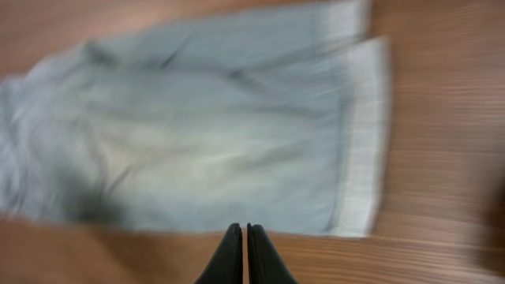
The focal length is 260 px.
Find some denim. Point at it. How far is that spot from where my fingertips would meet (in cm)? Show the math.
Where the fingertips would meet: at (249, 235), depth: about 9.5 cm
Denim: at (204, 142), depth: about 30.5 cm
Ahead = object depth - fingertip depth = 30.5 - 9.5 = 21.0 cm
Right of the fingertips: about -5.4 cm
Down from the fingertips: about -3.4 cm
Straight-line distance = sqrt(ahead^2 + right^2 + down^2) = sqrt(21.0^2 + (-5.4)^2 + (-3.4)^2) = 21.9 cm
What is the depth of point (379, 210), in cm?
26.4
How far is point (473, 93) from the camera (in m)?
0.219
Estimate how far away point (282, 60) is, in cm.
25.8
